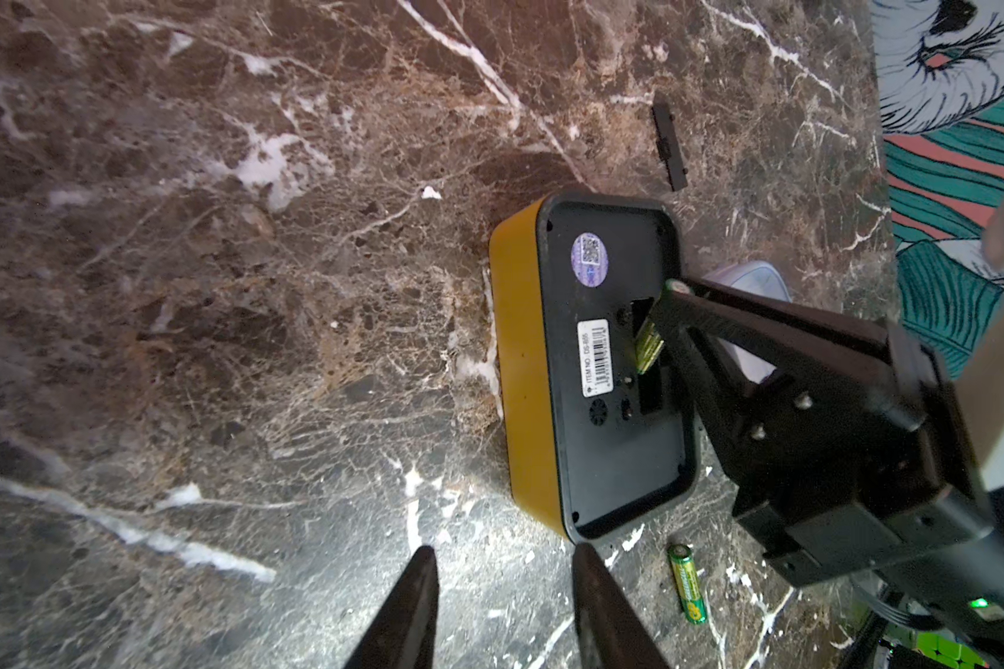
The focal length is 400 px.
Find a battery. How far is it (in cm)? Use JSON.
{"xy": [682, 563], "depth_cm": 25.3}
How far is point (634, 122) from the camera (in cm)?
25.6
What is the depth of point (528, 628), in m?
0.201
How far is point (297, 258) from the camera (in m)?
0.151
